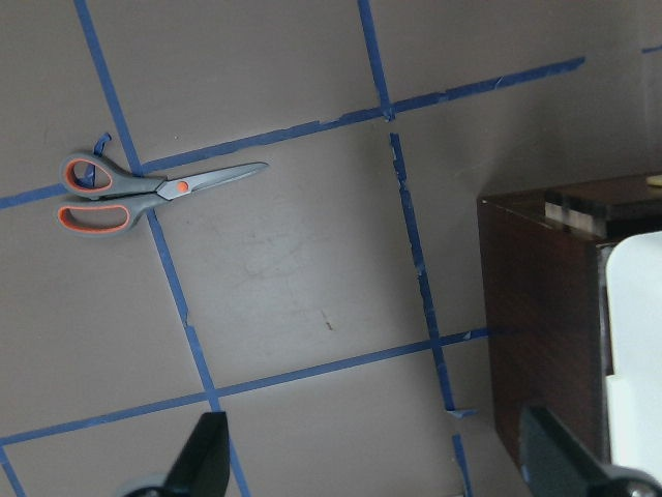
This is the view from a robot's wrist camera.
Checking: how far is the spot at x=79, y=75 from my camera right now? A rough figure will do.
17 inches
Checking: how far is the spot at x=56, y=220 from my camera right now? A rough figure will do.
18 inches
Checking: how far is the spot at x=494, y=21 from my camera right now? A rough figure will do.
17 inches
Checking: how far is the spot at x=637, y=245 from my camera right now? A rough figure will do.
10 inches
